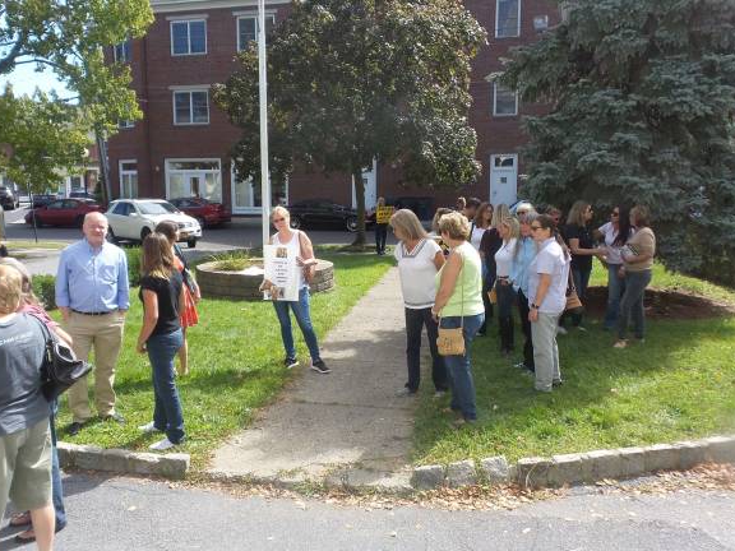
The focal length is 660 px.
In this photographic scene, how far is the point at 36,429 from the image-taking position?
11.0 ft

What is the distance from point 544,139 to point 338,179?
2254 cm

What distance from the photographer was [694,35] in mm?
9006

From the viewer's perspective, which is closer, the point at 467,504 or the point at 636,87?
the point at 467,504

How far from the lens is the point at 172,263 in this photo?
16.6 ft

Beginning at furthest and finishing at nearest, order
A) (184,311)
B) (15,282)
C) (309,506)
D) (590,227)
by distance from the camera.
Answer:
(590,227) → (184,311) → (309,506) → (15,282)

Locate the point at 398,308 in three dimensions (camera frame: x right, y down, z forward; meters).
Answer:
(0.49, 0.52, 10.56)

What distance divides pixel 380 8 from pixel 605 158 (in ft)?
36.6

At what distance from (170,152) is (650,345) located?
29.6 metres

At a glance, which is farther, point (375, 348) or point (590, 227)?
point (590, 227)

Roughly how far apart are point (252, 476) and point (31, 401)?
1904mm

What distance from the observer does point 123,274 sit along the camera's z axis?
545 cm

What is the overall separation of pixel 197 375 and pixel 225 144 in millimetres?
27571

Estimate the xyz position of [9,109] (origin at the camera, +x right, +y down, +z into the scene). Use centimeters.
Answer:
(-903, -420, 1624)

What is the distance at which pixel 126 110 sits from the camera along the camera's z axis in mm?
18785

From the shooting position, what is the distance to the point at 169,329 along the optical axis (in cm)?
495

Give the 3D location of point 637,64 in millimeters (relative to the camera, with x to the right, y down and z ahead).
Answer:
(3762, -2952, 9453)

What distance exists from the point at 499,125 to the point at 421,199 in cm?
488

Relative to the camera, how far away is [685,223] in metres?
8.91

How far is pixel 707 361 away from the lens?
7122mm

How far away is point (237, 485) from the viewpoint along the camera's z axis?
474 centimetres

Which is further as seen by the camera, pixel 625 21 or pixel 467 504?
pixel 625 21

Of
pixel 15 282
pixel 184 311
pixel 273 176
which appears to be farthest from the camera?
pixel 273 176
